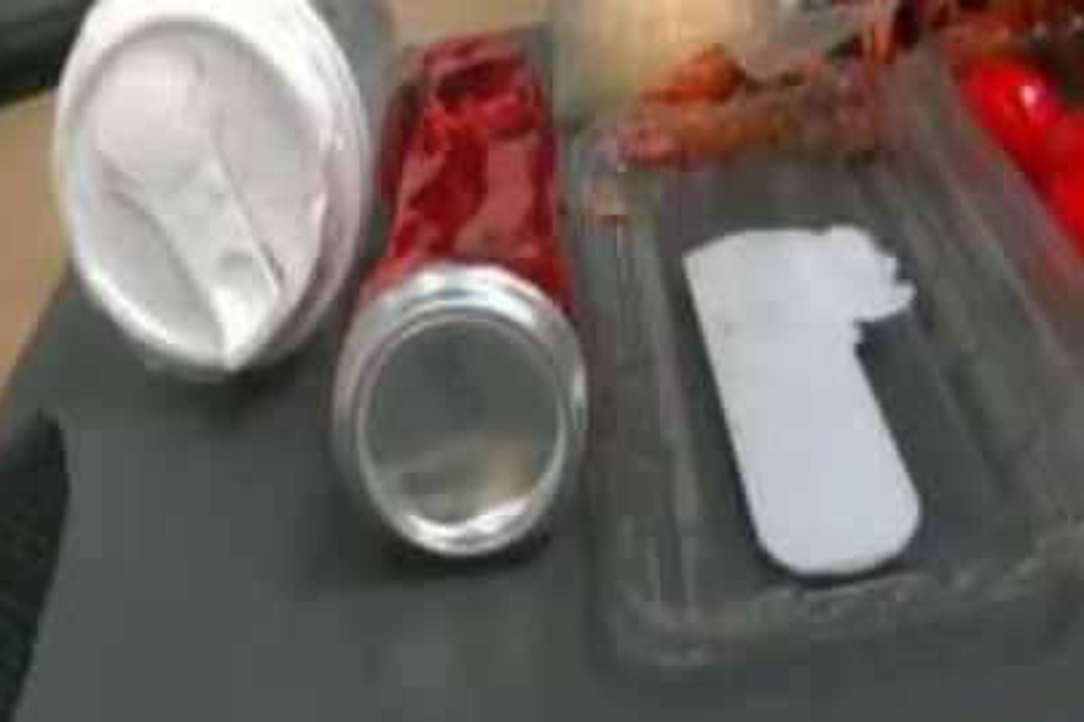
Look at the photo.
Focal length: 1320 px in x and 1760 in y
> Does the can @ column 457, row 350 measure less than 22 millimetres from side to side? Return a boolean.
False
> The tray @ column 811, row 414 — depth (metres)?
0.313 metres
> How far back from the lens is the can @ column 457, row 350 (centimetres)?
27.7 centimetres
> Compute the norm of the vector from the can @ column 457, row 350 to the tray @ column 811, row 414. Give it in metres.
0.091 metres
